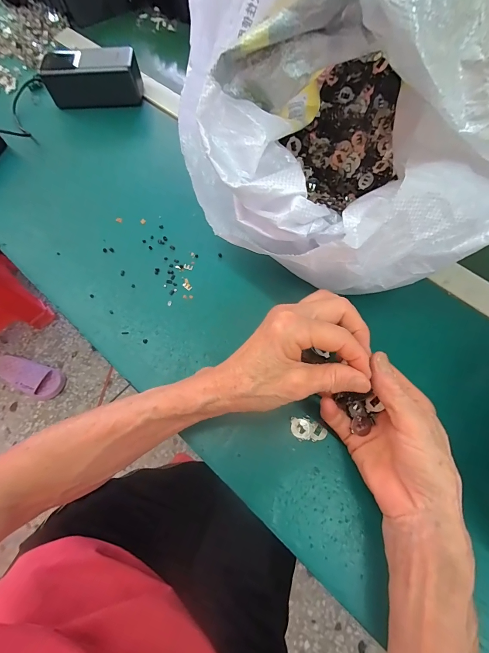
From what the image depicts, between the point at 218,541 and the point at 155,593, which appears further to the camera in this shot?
the point at 218,541

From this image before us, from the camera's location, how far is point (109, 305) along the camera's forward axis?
33.5 cm

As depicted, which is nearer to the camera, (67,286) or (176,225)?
(67,286)

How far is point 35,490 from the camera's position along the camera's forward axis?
249 millimetres

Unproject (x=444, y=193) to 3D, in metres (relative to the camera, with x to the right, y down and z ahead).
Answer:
(0.140, -0.093, 0.217)

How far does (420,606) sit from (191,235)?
1.240ft

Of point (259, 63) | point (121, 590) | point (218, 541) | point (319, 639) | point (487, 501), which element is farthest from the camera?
point (319, 639)

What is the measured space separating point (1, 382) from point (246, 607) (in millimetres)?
1128

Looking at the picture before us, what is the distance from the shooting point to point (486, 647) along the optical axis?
22.6cm

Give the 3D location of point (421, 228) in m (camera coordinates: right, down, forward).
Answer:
(0.133, -0.073, 0.231)

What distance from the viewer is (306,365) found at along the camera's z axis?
0.744 ft

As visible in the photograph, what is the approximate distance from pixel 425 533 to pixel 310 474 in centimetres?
9.2

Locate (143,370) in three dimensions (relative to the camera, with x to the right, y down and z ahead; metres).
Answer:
(-0.100, 0.044, 0.305)

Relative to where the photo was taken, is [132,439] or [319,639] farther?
[319,639]

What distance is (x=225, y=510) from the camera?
0.41m

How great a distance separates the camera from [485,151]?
229 mm

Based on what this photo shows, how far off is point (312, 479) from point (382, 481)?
6.4cm

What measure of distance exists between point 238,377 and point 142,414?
84 mm

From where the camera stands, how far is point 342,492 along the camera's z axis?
26.4 cm

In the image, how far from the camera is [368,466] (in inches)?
9.44

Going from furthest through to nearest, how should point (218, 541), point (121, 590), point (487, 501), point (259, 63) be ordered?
point (218, 541) → point (121, 590) → point (487, 501) → point (259, 63)

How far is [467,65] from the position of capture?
0.644 ft

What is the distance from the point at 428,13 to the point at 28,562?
0.56m
